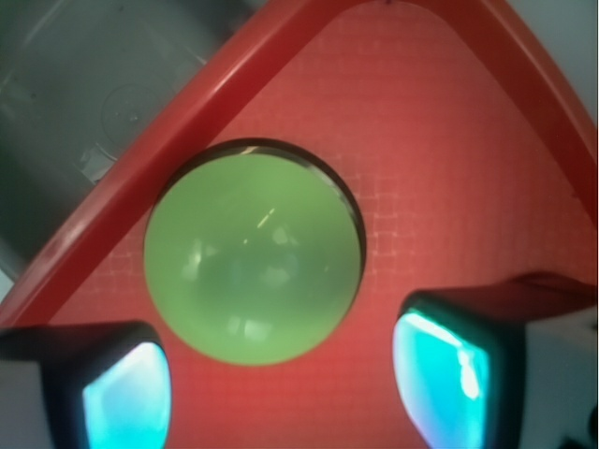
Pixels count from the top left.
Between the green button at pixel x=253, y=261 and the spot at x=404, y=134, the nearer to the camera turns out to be the green button at pixel x=253, y=261.
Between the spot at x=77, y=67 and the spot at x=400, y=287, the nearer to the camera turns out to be the spot at x=400, y=287.
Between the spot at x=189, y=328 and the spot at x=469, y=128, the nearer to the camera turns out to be the spot at x=189, y=328.
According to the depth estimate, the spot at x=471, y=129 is 12.7 centimeters from the camera.
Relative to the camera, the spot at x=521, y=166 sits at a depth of 13.0 centimeters.
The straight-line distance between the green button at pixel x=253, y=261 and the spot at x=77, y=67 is 17.7 centimeters.
